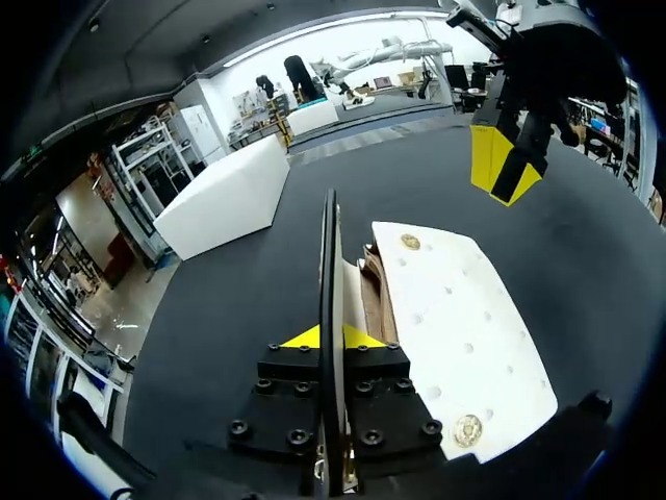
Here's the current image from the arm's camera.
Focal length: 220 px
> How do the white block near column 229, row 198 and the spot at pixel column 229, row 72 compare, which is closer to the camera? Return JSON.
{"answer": "white block near column 229, row 198"}
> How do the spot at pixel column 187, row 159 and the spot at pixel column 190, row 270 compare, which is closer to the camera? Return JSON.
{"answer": "spot at pixel column 190, row 270"}
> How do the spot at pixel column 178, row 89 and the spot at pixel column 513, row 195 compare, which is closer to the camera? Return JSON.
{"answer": "spot at pixel column 513, row 195"}
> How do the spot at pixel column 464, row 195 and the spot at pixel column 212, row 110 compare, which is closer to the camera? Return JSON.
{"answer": "spot at pixel column 464, row 195"}
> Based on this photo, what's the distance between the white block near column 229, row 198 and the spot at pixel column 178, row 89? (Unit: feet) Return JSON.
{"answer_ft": 20.0}
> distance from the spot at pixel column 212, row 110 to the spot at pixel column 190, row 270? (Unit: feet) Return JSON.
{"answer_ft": 18.9}
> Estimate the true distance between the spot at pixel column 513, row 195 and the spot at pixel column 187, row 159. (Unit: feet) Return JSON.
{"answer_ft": 16.4}
